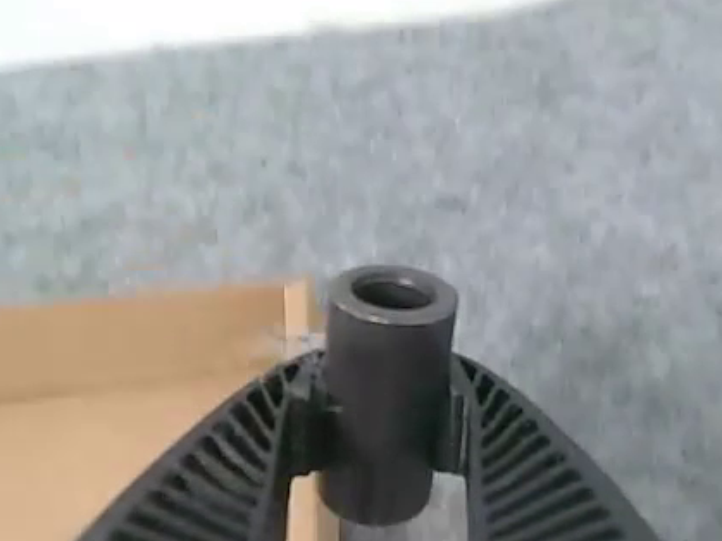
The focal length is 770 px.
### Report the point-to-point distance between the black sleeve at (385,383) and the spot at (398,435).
1.0 cm.

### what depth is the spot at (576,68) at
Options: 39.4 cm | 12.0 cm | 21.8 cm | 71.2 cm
39.4 cm

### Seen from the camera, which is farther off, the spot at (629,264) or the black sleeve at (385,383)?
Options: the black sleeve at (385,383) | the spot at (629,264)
the spot at (629,264)

